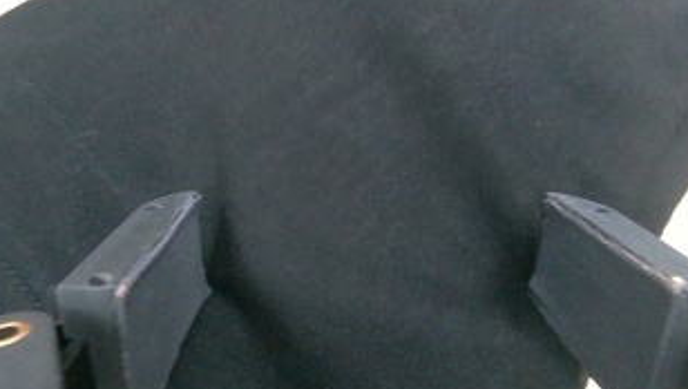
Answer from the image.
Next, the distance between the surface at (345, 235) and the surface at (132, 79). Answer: Roughly 0.081 m in a straight line.
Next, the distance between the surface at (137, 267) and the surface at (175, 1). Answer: Roughly 0.117 m in a straight line.
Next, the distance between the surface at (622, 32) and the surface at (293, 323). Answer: Roughly 0.138 m in a straight line.
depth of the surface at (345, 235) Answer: 0.122 m.
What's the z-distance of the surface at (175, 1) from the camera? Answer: It's about 0.158 m away.
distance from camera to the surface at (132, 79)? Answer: It's roughly 0.144 m from the lens.
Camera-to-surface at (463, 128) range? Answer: I'd estimate 0.137 m.
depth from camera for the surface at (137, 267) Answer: I'd say 0.072 m.
